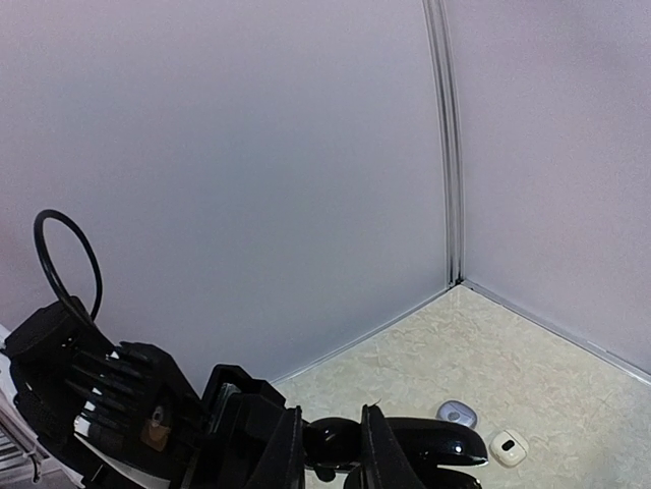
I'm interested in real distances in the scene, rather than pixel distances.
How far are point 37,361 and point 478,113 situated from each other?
718 mm

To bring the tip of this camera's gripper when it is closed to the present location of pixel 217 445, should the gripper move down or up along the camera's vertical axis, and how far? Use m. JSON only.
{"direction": "down", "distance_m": 0.037}

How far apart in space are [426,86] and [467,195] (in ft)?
0.81

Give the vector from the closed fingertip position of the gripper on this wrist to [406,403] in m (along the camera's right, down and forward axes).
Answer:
(0.126, 0.203, 0.411)

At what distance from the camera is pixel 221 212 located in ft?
1.67

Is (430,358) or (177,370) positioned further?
(430,358)

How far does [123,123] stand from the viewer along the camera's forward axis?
39.8cm

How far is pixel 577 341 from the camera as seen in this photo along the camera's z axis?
51.7cm

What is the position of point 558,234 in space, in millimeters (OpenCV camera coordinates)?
(418, -15, 529)

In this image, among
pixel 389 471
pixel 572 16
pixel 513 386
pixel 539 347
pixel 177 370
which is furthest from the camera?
pixel 539 347

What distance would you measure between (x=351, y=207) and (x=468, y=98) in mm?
322

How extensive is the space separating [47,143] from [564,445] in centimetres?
82.9

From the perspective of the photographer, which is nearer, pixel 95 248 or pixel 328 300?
pixel 95 248

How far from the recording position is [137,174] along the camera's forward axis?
42.9cm

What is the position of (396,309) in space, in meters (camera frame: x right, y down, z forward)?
(0.156, 0.148, 0.764)

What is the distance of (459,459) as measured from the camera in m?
0.10

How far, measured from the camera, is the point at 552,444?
1.188ft

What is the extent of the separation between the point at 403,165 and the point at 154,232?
0.47m

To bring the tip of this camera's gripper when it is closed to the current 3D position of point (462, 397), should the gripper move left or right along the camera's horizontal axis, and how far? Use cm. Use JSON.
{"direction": "right", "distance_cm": 21.5}

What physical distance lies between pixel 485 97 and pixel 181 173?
548mm

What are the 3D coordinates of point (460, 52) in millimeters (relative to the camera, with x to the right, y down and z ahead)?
(260, -371, 572)

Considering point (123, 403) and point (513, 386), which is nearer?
point (123, 403)

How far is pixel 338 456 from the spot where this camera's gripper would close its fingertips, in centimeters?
1.1

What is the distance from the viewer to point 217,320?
0.55m

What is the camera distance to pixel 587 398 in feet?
1.33

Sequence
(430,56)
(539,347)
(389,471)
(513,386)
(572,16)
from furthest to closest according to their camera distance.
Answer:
(430,56), (539,347), (513,386), (572,16), (389,471)

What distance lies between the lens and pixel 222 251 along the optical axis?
526mm
